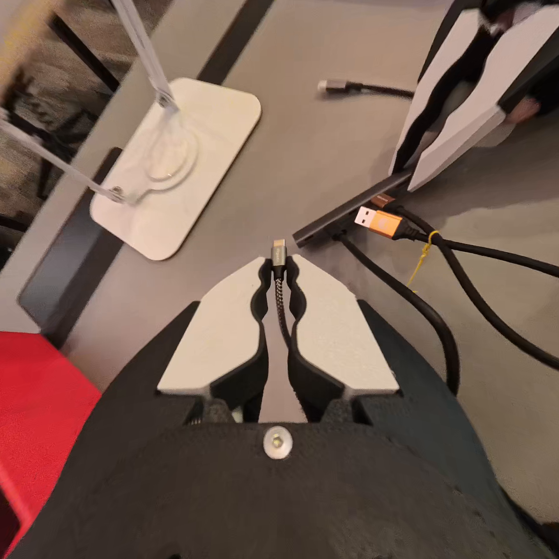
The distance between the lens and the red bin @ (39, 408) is 19.1 centimeters.
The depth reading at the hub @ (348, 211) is 19.4 centimeters.
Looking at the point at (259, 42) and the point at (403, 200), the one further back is the point at (259, 42).
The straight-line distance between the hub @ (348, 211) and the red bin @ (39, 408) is 29.9 centimeters.
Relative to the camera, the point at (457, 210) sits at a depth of 19.4 centimeters.
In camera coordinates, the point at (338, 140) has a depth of 23.8 centimeters.
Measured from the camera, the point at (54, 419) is 18.9 centimeters away.
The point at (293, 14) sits 29.1 centimeters from the camera.
